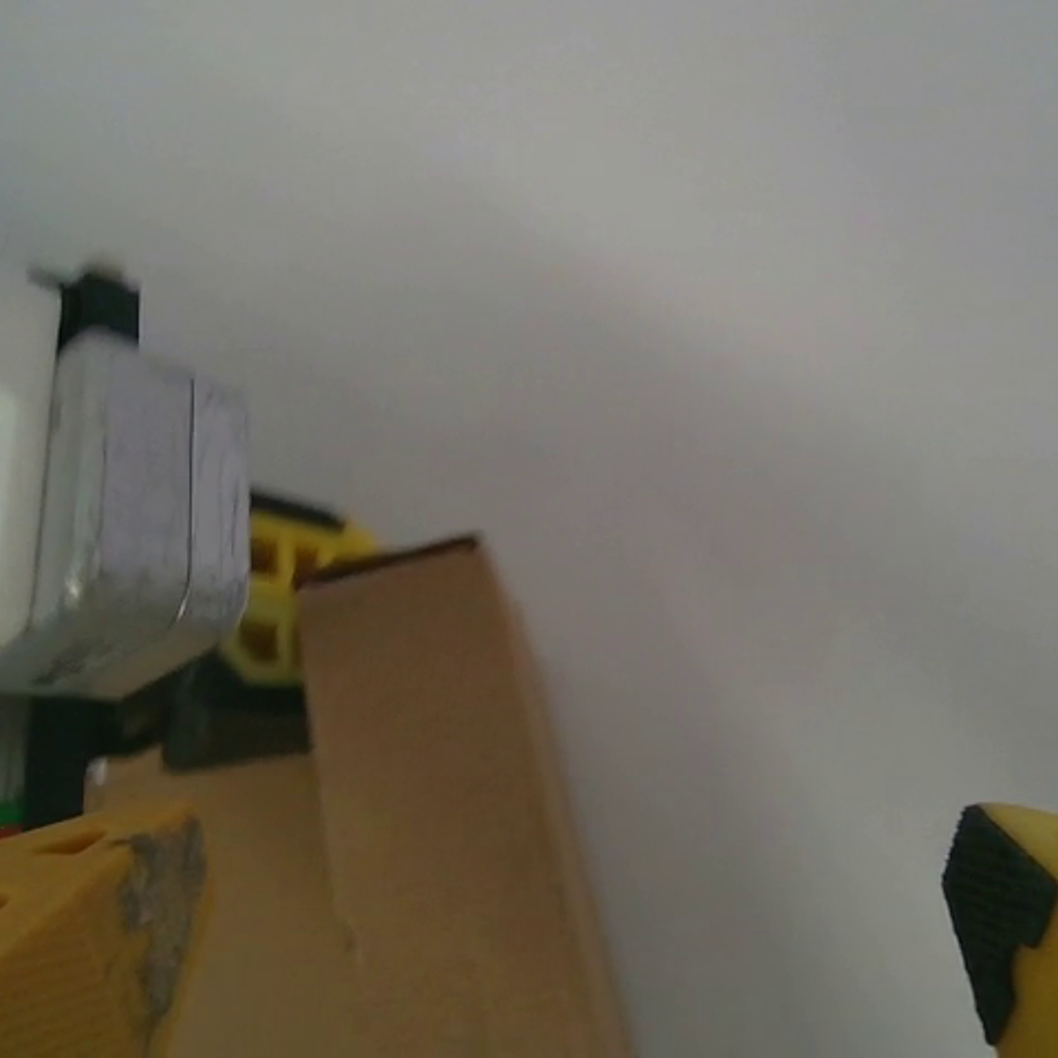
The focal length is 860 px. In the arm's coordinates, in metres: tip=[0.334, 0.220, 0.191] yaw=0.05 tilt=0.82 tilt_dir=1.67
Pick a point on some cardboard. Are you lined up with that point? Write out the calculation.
Cardboard: pixel (404, 913)
Spot straight below the gripper: (614, 857)
Gap right in the picture ≈ -0.037 m
Gap up in the picture ≈ -0.010 m
Picture right, in the arm's axes = (cos(yaw), sin(yaw)) = (cos(0.05), sin(0.05)) = (0.999, 0.050)
Picture up, in the arm's axes = (-sin(yaw), cos(yaw)) = (-0.050, 0.999)
Move = gap right · picture right + gap up · picture up = -0.037 · (0.999, 0.050) + (-0.010) · (-0.050, 0.999) = (-0.036, -0.012) m
New position = tip + move = (0.334, 0.220) + (-0.036, -0.012) = (0.298, 0.208) m
Distance to move = √((-0.036)² + (-0.012)²) = 0.038 m
Lined up (within 0.02 m)? 0.038 ≥ 0.02, so no
